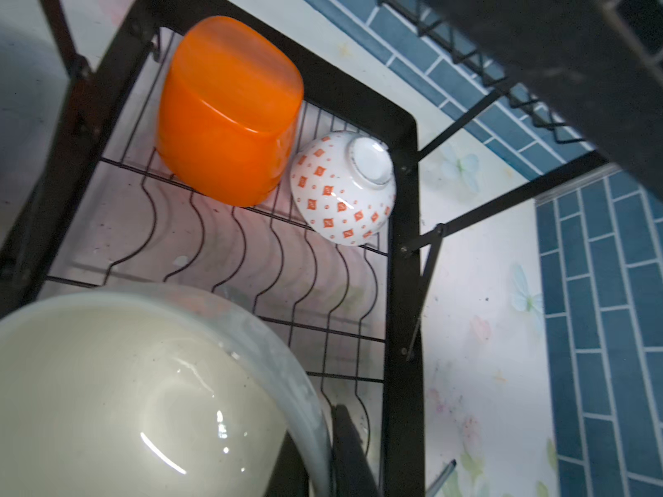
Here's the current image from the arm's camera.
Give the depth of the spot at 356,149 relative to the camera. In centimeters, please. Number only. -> 26.0
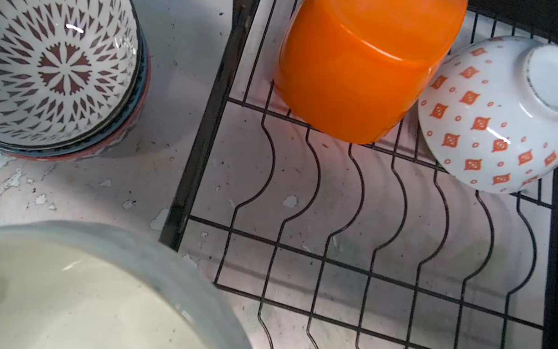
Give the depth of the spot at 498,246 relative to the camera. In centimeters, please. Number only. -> 26.1
